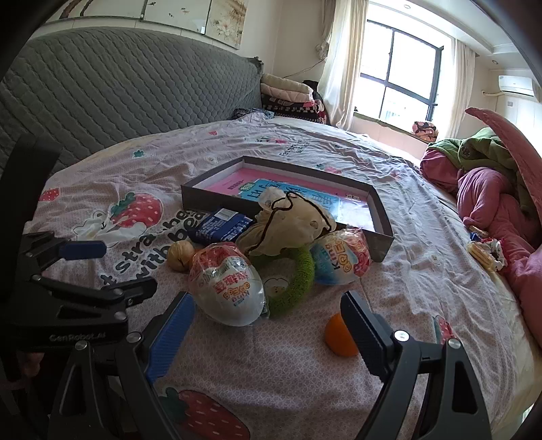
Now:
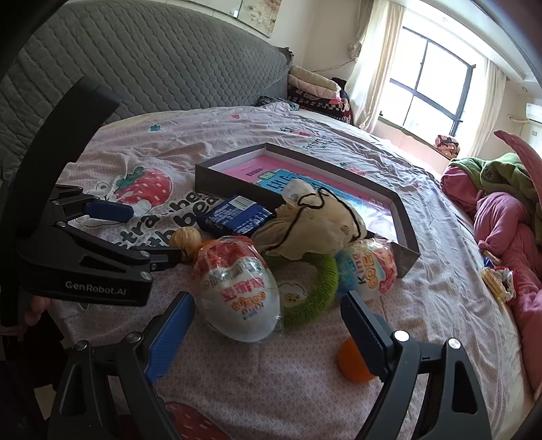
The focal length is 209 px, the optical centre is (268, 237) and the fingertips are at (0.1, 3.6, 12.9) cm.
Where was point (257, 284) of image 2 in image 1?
[241, 276]
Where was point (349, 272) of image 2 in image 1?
[324, 261]
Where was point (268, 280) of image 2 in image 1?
[251, 273]
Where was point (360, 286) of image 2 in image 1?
[336, 272]
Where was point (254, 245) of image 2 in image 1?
[238, 248]
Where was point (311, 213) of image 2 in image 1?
[282, 214]
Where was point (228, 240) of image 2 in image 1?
[216, 246]
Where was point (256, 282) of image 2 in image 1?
[241, 274]
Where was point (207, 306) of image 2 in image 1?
[204, 301]
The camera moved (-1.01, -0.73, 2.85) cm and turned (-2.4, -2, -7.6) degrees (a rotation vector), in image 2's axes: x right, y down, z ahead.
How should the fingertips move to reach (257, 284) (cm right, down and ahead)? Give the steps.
Same point in image 1: (241, 276)
Lens distortion: small
Corrected for the turn = (241, 276) rotated by (2.4, 2, 7.6) degrees = (244, 264)
Shift in y = 264 - 284 = -20 px
Pixels from centre = 264 - 237 = 27 px
Depth = (focal length * move down - pixels from centre * move ahead) / shift = (209 * (-0.73) - 27 * 2.85) / (-20) = (-152.57 - 76.95) / (-20) = -229.52 / (-20) = 11.5 cm
Right of the camera = (x - centre x) * depth / focal length = (257 - 268) * 11.5 / 209 = -0.6 cm
Down from the camera = (y - centre y) * depth / focal length = (284 - 237) * 11.5 / 209 = 2.6 cm
From the fingertips = (right, down, depth) - fingertips = (-0.6, 2.6, 11.5) - (0.1, 3.6, 12.9) = (-0.7, -1.0, -1.4) cm
Between the fingers? maybe
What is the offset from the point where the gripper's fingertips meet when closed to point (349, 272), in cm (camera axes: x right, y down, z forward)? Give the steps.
Same point in image 1: (324, 261)
Lens distortion: too large to triangulate
Depth: about 15.6 cm
Right of the camera: about 6.5 cm
Down from the camera: about 2.9 cm
From the fingertips = (right, down, depth) - fingertips = (6.5, 2.9, 15.6) - (0.1, 3.6, 12.9) = (6.4, -0.7, 2.7) cm
Between the fingers? no
